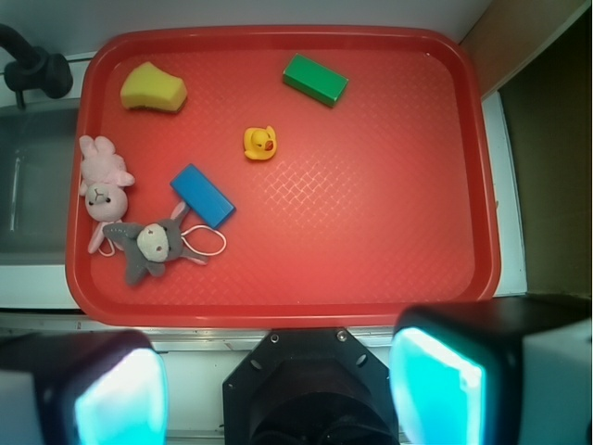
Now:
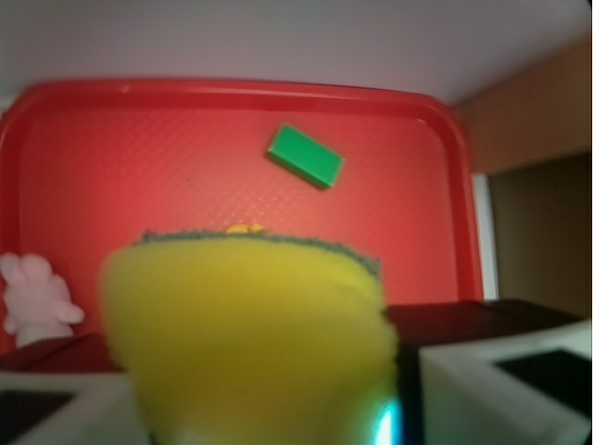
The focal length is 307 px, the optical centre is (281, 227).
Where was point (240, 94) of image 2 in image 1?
[263, 34]
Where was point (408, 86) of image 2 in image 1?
[407, 21]
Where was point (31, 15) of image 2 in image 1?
out of view
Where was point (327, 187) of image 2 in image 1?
[334, 104]
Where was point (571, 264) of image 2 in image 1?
[584, 162]
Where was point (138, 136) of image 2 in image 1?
[187, 69]
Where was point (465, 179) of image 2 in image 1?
[471, 99]
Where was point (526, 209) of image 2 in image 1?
[539, 123]
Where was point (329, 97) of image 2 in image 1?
[336, 33]
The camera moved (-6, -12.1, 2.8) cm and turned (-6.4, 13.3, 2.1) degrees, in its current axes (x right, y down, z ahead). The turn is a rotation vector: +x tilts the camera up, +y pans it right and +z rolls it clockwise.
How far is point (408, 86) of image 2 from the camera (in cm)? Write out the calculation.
Same point in image 1: (407, 21)
Lens distortion: too large to triangulate
Estimated depth ≈ 26.1 cm
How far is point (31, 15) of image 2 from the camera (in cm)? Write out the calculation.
Same point in image 1: out of view, so can't triangulate
Estimated depth ≈ 15.1 cm
